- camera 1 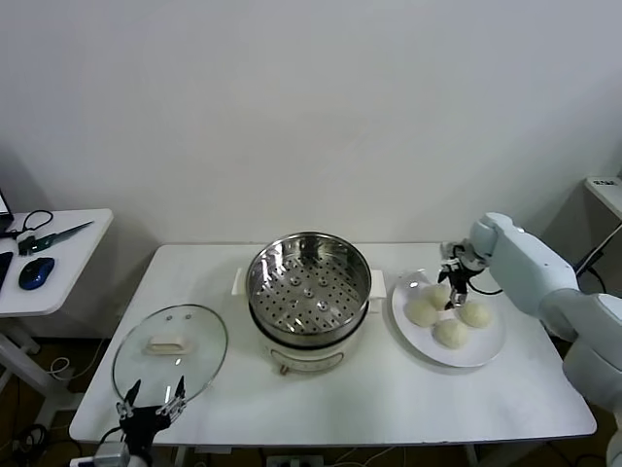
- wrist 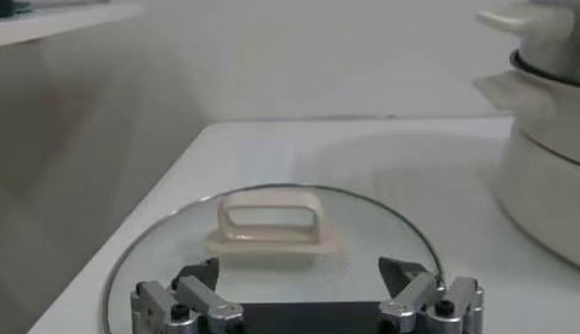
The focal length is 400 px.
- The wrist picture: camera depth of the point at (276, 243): 33.0cm
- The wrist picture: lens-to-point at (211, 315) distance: 15.0cm
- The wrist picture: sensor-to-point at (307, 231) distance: 32.9cm
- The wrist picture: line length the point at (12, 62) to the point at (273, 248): 66.6cm
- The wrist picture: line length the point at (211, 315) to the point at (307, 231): 18.4cm
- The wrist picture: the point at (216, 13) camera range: 64.1cm
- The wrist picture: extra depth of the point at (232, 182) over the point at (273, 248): 16.8cm
